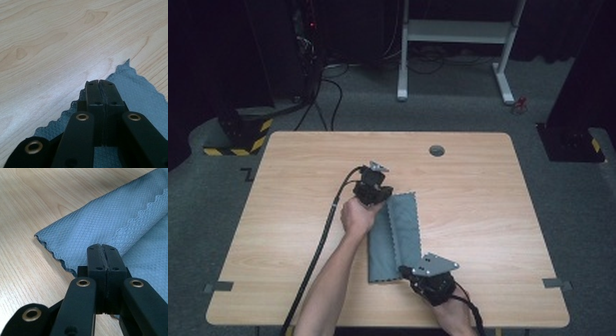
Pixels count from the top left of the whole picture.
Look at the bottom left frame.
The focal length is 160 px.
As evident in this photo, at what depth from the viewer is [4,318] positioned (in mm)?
120

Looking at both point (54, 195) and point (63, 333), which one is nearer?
point (63, 333)

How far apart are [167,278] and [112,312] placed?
8.5 centimetres

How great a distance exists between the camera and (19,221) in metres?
0.181

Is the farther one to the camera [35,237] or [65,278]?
[35,237]

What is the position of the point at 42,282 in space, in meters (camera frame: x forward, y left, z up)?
(0.137, 0.035, -0.026)

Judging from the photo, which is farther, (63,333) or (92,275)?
(92,275)

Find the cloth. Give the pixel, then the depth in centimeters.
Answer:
(167, 233), 16.7 centimeters

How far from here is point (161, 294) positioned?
128 mm

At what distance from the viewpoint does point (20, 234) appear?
0.556ft

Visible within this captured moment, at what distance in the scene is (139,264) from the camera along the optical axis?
5.50 inches

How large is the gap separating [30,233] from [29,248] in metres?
0.020

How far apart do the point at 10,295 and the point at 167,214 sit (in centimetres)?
18.5

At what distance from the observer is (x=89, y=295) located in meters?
0.063

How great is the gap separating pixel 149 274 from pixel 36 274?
9.7 centimetres

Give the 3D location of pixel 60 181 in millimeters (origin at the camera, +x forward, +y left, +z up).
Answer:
(230, 33, 101)

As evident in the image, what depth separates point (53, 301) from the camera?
0.127m

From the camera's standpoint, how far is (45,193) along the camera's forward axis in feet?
0.696
